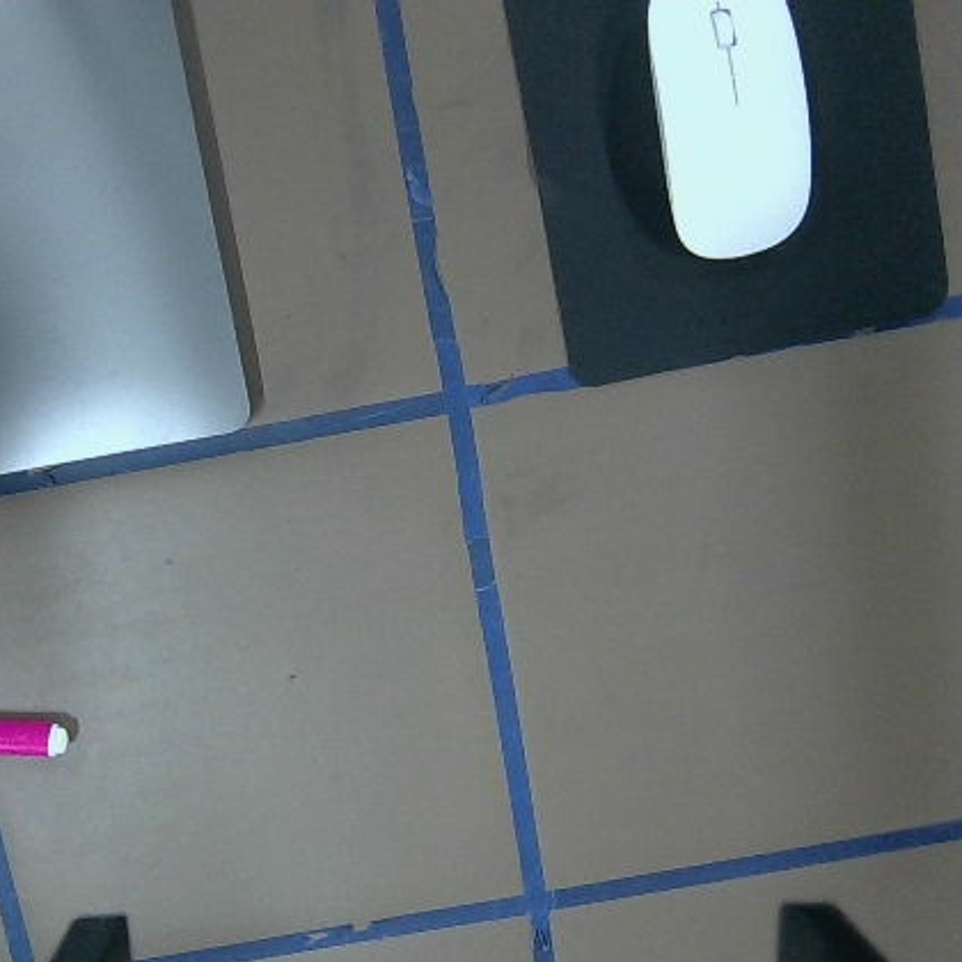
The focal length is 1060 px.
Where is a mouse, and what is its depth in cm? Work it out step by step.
Position in the image: (727, 74)
Edge pixels: (660, 133), (808, 115)
Span in the image = √((808 - 660)² + (133 - 115)²) = 149 px
True span ≈ 6.0 cm
Distance from the camera = focal length × true span / span in the image = 1060 × 6.0 / 149 = 42.7 cm
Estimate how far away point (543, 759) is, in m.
0.492
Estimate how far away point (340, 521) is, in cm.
47.1
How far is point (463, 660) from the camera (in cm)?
48.3
